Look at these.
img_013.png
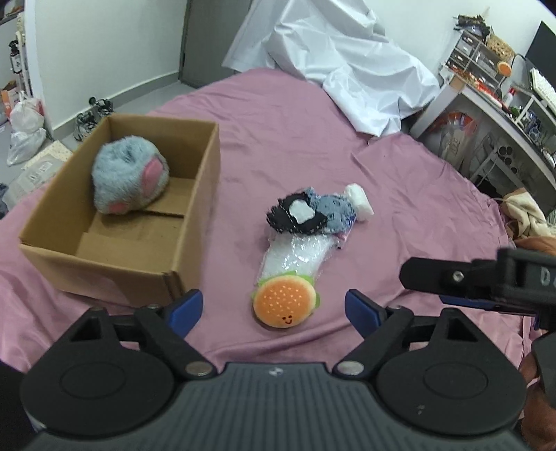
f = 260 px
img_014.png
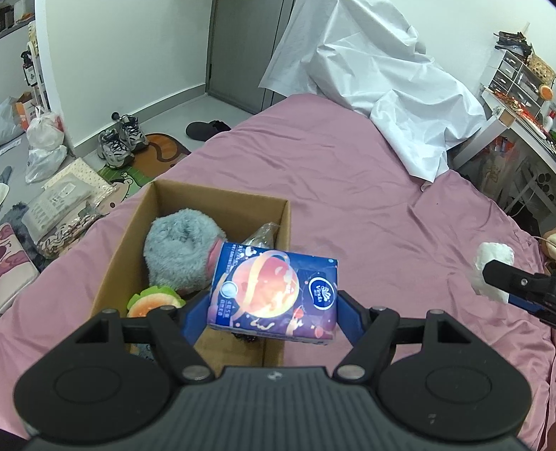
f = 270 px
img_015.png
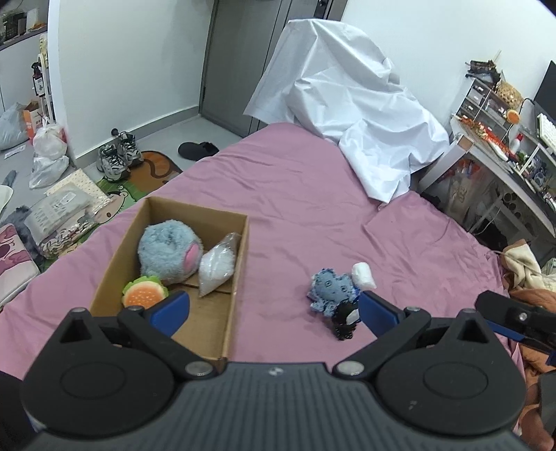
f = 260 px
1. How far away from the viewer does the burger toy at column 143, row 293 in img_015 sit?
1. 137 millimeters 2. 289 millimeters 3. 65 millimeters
2
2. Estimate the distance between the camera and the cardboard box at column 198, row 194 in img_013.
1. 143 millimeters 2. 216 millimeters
2
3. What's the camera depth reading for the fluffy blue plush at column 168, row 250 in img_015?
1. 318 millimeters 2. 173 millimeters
1
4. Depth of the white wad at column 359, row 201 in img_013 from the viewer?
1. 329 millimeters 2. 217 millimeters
1
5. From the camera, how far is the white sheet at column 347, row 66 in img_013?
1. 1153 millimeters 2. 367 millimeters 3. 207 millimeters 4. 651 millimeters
4
